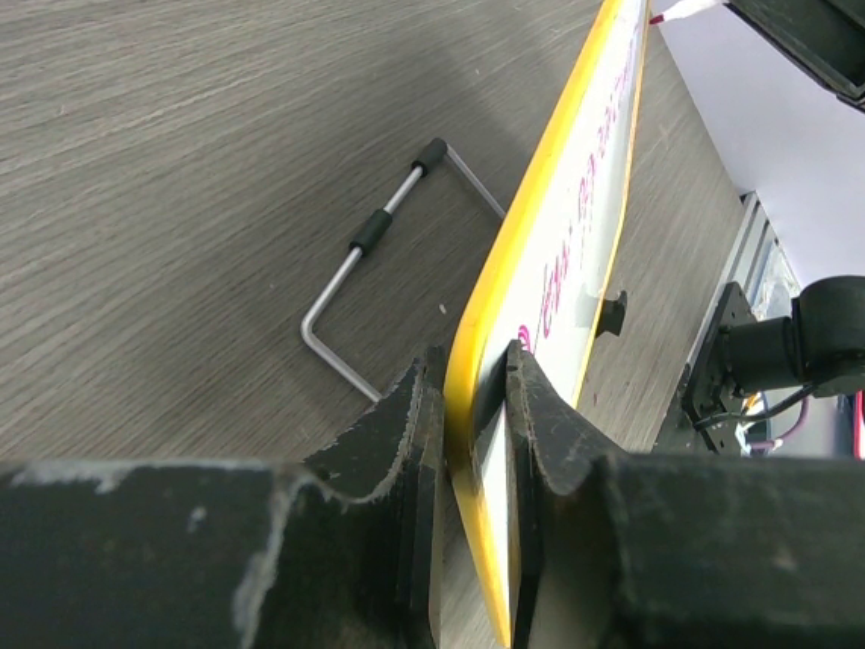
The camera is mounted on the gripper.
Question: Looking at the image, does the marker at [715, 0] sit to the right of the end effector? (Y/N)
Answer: Y.

